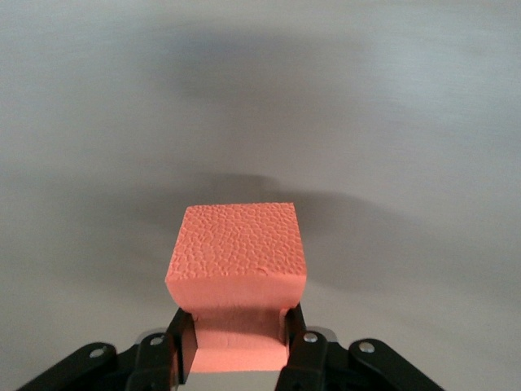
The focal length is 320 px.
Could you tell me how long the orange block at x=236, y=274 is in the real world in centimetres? Estimated 8.4 centimetres.
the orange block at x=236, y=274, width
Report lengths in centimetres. It's about 5.7 centimetres across.
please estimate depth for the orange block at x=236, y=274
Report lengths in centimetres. Its depth is about 13.1 centimetres.
